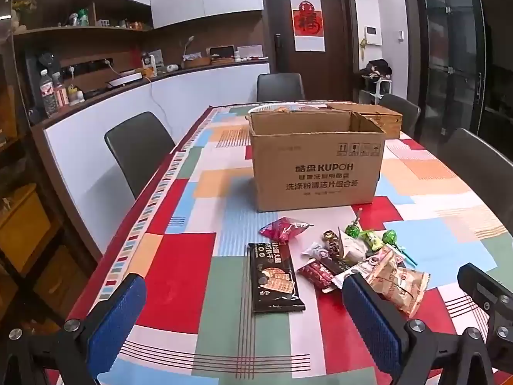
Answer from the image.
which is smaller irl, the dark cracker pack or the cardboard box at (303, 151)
The dark cracker pack.

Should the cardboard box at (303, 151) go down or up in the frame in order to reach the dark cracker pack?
Down.

